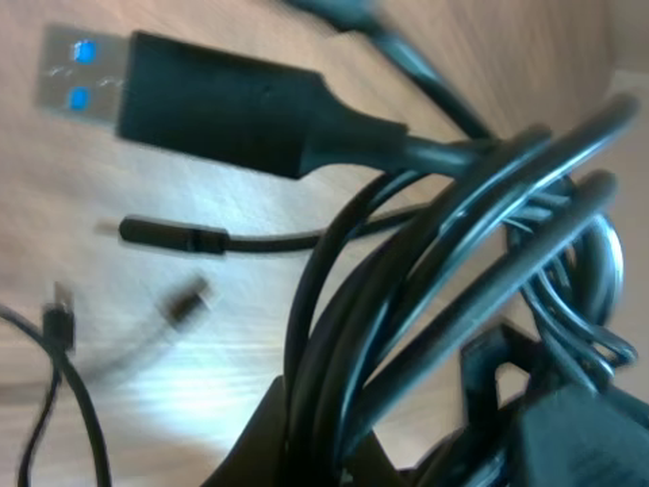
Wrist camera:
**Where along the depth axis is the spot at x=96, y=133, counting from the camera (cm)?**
Somewhere near 19.0 cm.

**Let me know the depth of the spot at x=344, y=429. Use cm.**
Roughly 6.9 cm from the viewpoint.

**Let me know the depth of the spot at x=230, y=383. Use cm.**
I'd say 30.7 cm.

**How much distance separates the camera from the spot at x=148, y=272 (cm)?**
Approximately 23.1 cm.

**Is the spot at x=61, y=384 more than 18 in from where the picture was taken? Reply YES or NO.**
NO

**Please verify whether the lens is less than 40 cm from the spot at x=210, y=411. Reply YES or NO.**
YES

